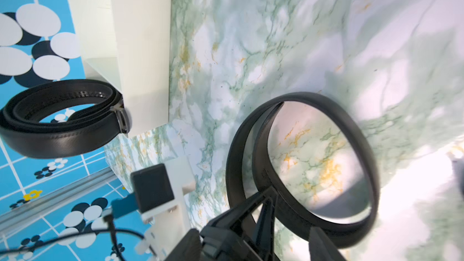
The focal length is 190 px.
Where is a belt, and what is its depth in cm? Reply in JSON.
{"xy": [292, 214], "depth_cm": 22.1}
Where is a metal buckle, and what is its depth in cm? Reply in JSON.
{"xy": [118, 109], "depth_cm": 25.6}
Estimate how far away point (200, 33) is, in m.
0.23
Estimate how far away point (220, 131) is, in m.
0.27
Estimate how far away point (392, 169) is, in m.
0.16
